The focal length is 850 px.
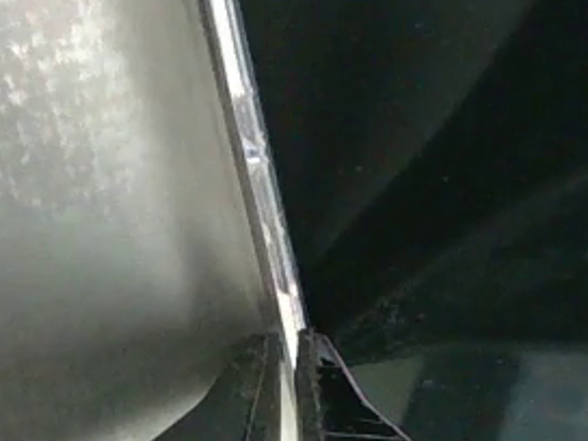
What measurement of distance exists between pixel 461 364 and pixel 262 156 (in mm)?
51

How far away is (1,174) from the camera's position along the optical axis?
101mm

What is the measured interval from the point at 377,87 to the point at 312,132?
0.013 m

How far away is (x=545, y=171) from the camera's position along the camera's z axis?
0.117 metres

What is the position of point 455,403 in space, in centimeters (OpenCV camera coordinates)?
(2.9, 3.3, 15.2)

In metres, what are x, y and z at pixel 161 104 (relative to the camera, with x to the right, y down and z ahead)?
(-0.018, -0.016, 0.116)

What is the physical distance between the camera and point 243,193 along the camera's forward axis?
0.134 m

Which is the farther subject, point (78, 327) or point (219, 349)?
point (219, 349)

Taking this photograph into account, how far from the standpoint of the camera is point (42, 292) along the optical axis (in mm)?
111

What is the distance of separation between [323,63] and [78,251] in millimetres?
42

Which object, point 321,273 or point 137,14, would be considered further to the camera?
point 321,273

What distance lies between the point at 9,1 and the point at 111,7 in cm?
1.4

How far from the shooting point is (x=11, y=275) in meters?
0.107

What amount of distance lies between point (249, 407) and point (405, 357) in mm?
50

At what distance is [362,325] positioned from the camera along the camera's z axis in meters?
0.147

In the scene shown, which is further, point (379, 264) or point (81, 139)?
point (379, 264)

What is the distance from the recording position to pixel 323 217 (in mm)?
134

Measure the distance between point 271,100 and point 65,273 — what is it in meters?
0.038

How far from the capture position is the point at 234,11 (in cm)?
11.4

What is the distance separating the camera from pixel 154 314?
128 mm

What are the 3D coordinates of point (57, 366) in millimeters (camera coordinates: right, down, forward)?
(-33, 20, 117)
